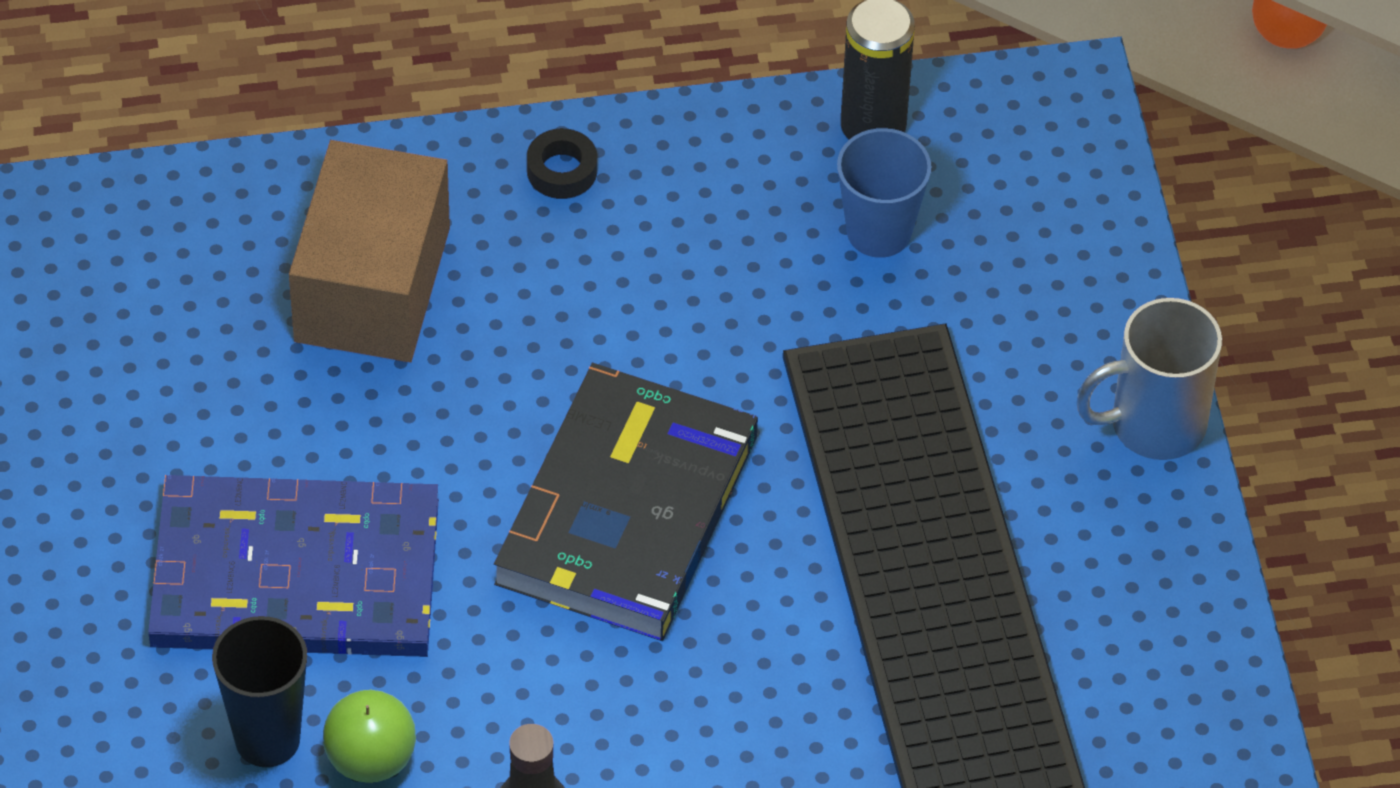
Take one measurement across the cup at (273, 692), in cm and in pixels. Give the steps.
Physical span ~ 5.9 cm
Edges: (221, 692), (303, 692)
Span in pixels = 303 - 221 = 82 px
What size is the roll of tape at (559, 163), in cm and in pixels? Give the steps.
Physical span ~ 5.6 cm
Edges: (526, 163), (597, 163)
Span in pixels = 597 - 526 = 71 px
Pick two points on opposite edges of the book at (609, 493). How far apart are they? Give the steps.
Physical span ~ 14.2 cm
Edges: (543, 462), (709, 539)
Span in pixels = sqrt((709 - 543)**2 + (539 - 462)**2) = 183 px
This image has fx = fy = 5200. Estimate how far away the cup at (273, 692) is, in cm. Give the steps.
Depth = focal length * physical span / span in pixels = 5200 * 5.9 / 82 = 374.1 cm
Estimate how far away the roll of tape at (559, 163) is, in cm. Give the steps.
Depth = focal length * physical span / span in pixels = 5200 * 5.6 / 71 = 410.1 cm
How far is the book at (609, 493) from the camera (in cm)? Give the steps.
Depth = focal length * physical span / span in pixels = 5200 * 14.2 / 183 = 403.5 cm
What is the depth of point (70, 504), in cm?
393.1
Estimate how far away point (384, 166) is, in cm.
400.8
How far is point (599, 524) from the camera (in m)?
3.90
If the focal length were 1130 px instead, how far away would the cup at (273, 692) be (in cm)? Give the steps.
Depth = focal length * physical span / span in pixels = 1130 * 5.9 / 82 = 81.3 cm
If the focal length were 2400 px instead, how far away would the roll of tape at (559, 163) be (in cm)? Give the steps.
Depth = focal length * physical span / span in pixels = 2400 * 5.6 / 71 = 189.3 cm
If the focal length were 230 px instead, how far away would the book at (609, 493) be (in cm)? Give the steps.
Depth = focal length * physical span / span in pixels = 230 * 14.2 / 183 = 17.8 cm
